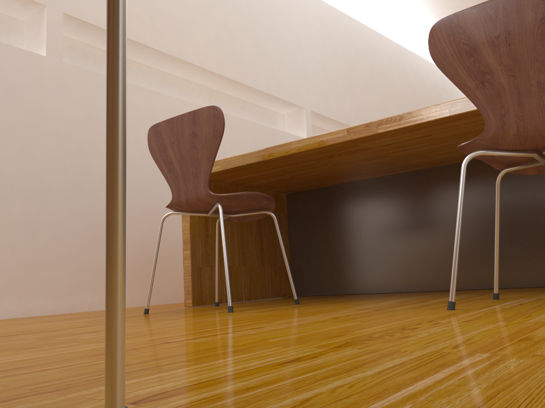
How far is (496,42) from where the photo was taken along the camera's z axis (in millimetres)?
1161

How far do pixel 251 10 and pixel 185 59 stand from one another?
0.91m

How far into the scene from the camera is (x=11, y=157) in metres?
2.30

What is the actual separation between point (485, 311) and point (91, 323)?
1045 millimetres

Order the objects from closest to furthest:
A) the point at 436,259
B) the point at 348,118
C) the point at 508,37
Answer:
the point at 508,37 < the point at 436,259 < the point at 348,118

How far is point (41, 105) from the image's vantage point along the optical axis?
8.03ft

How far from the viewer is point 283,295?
2.75 m

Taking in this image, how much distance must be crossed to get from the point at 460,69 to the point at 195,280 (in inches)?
57.3

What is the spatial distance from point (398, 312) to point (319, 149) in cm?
87

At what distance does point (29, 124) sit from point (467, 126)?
1.87 meters

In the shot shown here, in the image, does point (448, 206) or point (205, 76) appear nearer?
point (448, 206)

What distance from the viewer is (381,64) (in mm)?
5605

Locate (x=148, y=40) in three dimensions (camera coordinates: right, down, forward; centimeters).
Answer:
(-71, -95, 302)

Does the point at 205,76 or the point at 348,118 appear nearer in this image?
the point at 205,76

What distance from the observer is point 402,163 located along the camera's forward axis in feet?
7.42

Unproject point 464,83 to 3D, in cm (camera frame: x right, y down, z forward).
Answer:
(45, -28, 122)

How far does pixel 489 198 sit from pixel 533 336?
1.68m

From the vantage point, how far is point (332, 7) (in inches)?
192

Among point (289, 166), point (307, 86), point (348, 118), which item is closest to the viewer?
point (289, 166)

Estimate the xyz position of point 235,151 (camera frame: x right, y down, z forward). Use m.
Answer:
(-0.25, -0.35, 3.49)

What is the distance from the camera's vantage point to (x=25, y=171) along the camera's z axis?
2346 mm

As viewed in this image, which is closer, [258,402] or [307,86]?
[258,402]

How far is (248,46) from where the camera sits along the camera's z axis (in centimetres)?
377
